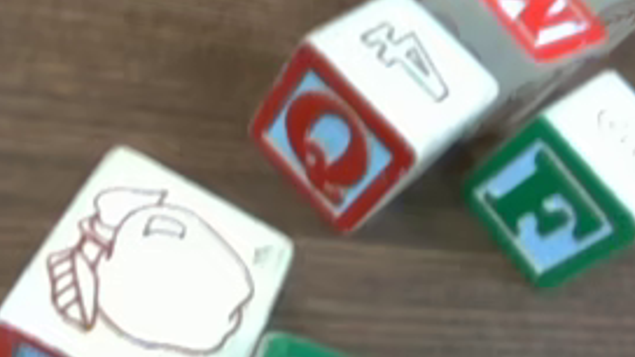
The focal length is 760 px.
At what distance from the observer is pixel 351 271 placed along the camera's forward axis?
0.488 ft

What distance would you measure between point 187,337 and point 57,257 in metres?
0.019

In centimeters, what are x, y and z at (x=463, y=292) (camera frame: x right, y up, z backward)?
(3.0, -2.4, -15.9)

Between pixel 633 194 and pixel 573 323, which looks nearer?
pixel 633 194

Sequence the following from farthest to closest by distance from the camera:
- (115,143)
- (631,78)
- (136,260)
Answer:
(631,78), (115,143), (136,260)

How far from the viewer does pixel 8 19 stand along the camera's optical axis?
0.145 metres

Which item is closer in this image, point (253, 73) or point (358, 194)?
point (358, 194)

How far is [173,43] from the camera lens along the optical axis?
160 millimetres

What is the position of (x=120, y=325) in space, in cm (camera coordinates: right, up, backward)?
(-2.5, -1.8, -9.3)

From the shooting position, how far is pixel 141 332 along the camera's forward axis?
94 mm

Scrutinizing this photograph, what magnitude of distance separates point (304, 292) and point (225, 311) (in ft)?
0.142

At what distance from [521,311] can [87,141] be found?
0.096m

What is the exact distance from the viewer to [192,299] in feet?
0.324

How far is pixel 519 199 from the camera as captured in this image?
160 millimetres

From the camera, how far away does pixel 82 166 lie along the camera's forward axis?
0.443 ft

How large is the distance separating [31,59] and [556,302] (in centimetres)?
12.2

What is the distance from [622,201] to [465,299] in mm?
36

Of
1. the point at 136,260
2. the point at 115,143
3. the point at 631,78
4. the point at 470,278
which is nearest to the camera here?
the point at 136,260

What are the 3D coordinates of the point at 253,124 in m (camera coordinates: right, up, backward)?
(-0.013, 0.011, -0.151)

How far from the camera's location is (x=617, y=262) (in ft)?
0.610

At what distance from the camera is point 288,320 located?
0.449 ft

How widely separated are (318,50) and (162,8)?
0.160 ft
